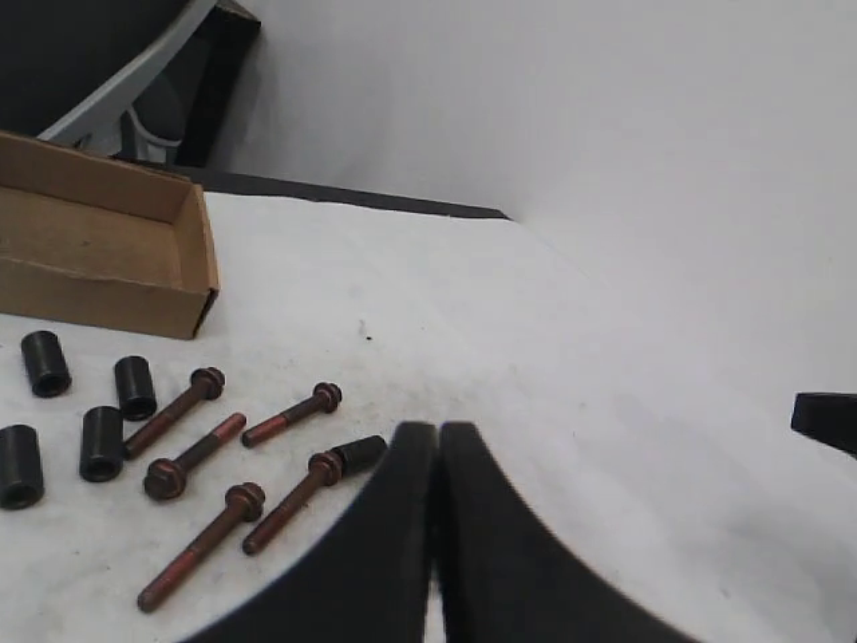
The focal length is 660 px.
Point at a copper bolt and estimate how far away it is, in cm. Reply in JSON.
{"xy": [245, 498], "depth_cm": 32.1}
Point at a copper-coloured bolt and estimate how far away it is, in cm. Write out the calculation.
Pixel: (206, 381)
Endpoints: (130, 459), (218, 371)
Apparent size = √((218 − 130)² + (459 − 371)²) = 124 px
Physical size ≈ 7.1 cm
Depth = focal length × physical size ÷ apparent size = 660 × 7.1 ÷ 124 = 37.8 cm
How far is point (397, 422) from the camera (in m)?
0.45
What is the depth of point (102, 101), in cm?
78.5
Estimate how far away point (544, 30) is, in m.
0.96
